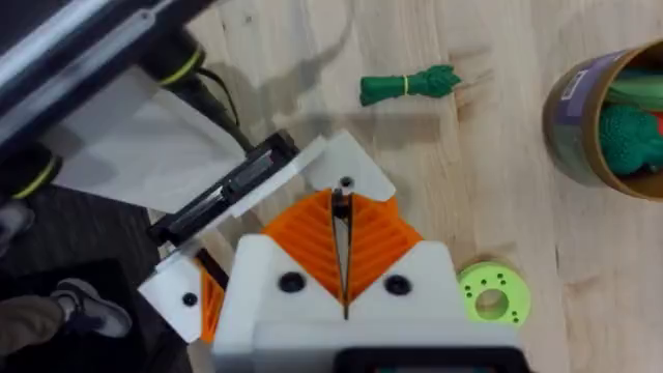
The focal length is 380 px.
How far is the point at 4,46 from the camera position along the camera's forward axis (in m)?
0.103

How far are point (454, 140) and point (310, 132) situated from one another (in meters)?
0.158

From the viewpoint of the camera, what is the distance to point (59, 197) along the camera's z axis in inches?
52.82

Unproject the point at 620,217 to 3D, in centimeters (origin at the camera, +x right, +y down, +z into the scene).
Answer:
(32.1, 4.1, 42.7)

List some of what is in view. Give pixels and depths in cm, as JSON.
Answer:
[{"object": "bucket", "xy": [572, 126], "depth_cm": 34.8}, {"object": "green vegetable", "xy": [408, 83], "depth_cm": 38.2}, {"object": "black holder", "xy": [223, 192], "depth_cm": 22.7}]

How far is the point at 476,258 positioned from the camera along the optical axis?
1.428 feet

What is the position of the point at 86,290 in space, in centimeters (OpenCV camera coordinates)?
(-87.0, 38.3, 131.6)

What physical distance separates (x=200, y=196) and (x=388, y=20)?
279mm

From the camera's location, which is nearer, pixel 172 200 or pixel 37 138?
pixel 37 138

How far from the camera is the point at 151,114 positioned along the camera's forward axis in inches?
6.13

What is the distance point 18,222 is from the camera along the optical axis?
4.354ft

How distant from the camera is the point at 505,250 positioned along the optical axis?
434 mm

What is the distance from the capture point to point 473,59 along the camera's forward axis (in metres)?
0.401

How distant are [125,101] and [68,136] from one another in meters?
0.023

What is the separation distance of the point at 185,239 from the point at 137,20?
16.7 centimetres

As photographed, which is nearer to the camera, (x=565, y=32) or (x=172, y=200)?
(x=172, y=200)

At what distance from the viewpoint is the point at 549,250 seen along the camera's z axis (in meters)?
0.433

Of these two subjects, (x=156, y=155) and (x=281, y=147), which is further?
(x=281, y=147)
